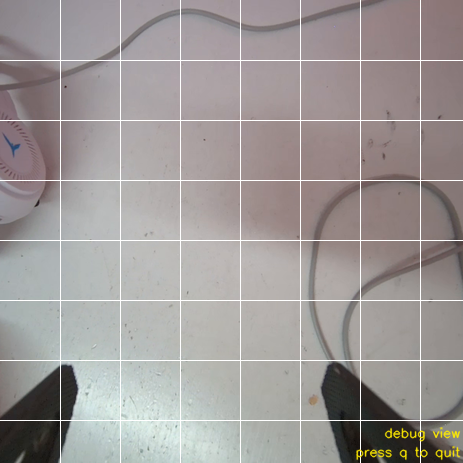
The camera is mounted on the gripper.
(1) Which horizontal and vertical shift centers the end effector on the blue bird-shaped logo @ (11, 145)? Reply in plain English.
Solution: 14.8 cm to the left and 5.1 cm up to line up with the blue bird-shaped logo @ (11, 145).
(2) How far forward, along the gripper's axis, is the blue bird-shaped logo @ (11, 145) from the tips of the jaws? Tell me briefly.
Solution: I'd say 15.6 cm.
